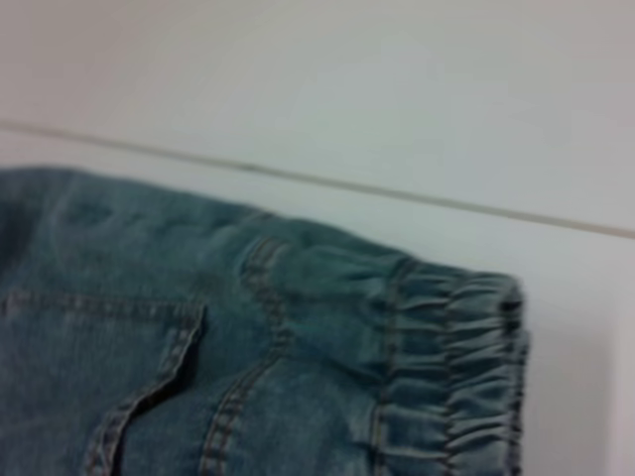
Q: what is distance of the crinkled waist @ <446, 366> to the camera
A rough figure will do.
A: About 21 centimetres from the camera.
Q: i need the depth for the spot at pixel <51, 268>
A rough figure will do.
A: 30 centimetres.
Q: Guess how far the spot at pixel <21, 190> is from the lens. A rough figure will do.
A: I'd say 33 centimetres.
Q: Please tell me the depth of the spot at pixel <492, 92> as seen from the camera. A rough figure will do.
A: That's 37 centimetres.
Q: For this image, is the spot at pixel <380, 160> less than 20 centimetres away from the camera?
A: no
